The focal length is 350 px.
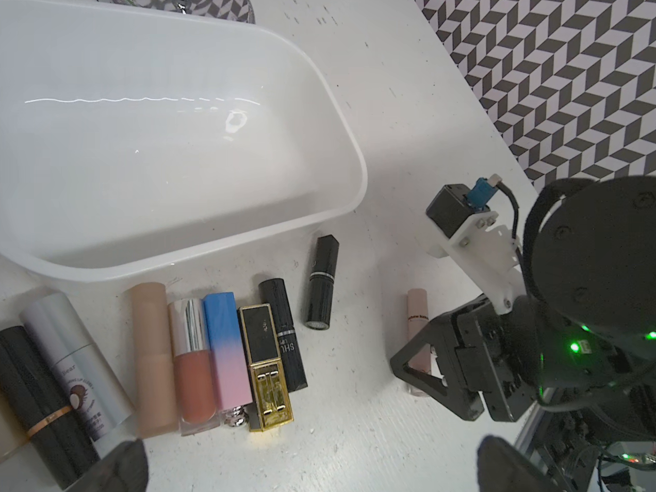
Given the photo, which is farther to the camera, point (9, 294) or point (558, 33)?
point (558, 33)

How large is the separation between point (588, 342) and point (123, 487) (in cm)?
22.6

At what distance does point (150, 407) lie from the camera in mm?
187

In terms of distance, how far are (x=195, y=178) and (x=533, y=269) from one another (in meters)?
0.236

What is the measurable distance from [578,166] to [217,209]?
24.96 inches

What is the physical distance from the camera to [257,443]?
0.228 metres

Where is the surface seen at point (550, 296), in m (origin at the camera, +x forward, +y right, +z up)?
(0.153, 0.091, -0.019)

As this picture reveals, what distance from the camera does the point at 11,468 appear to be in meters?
0.159

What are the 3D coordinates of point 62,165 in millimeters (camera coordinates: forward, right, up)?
(221, -182, 51)

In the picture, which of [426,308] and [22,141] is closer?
[22,141]

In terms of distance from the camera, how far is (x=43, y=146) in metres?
0.219

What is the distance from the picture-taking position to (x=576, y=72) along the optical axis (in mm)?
593

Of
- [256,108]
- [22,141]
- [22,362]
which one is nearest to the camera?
[22,362]

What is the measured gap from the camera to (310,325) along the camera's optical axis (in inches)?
11.11

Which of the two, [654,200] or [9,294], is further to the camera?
[9,294]

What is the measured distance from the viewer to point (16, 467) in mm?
160

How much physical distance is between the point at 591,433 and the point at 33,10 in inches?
22.92

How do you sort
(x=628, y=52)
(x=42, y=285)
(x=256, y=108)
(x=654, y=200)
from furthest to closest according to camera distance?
(x=628, y=52)
(x=256, y=108)
(x=42, y=285)
(x=654, y=200)

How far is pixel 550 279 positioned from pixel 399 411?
0.630ft

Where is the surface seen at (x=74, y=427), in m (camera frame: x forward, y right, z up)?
(0.166, -0.132, -0.089)

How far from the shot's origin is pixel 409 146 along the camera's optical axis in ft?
1.548

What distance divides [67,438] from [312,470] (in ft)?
0.507

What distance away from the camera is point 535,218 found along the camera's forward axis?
170mm
